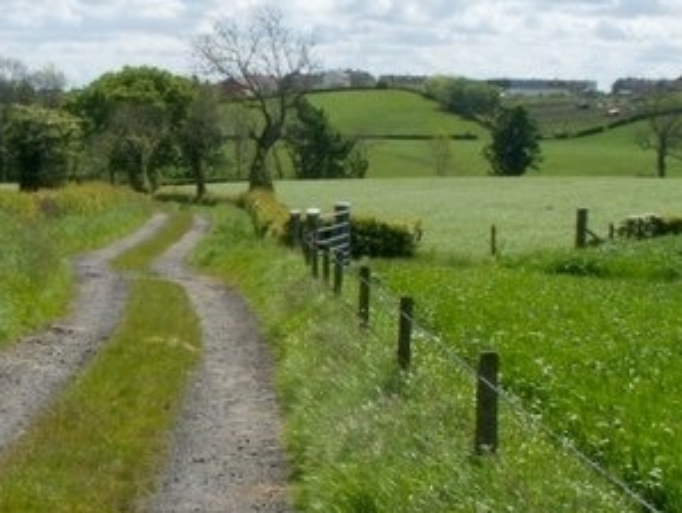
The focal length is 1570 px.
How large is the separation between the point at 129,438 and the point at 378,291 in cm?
945

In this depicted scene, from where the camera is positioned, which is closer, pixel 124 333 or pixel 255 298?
pixel 124 333

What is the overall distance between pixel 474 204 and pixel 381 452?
64.1 metres

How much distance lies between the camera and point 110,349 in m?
21.8

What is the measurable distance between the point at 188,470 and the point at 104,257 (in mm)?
33292

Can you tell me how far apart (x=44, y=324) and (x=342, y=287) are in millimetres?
4887

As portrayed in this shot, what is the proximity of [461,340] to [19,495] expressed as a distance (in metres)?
9.60

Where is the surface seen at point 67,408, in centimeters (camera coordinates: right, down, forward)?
(-282, 157, 1607)

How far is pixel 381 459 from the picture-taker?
11.3m

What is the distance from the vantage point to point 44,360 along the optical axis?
20.9 meters

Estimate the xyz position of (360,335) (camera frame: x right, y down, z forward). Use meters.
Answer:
(0.23, 0.93, 18.64)

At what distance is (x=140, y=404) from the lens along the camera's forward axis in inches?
669

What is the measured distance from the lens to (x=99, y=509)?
1166 cm

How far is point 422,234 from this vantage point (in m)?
49.7

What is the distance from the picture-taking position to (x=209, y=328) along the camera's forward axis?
26.4 metres

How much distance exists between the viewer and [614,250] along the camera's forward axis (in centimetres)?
4225

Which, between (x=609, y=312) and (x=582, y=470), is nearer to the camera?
(x=582, y=470)

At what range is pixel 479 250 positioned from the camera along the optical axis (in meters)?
48.2

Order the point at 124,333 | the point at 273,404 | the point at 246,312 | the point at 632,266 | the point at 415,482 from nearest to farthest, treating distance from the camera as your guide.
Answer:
the point at 415,482
the point at 273,404
the point at 124,333
the point at 246,312
the point at 632,266

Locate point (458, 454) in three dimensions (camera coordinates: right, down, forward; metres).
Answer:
(0.80, 1.35, 10.78)

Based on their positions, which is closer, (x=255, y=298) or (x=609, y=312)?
(x=609, y=312)

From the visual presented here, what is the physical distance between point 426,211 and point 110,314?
43695 millimetres

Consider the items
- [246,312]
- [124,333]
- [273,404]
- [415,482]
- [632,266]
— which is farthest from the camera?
[632,266]
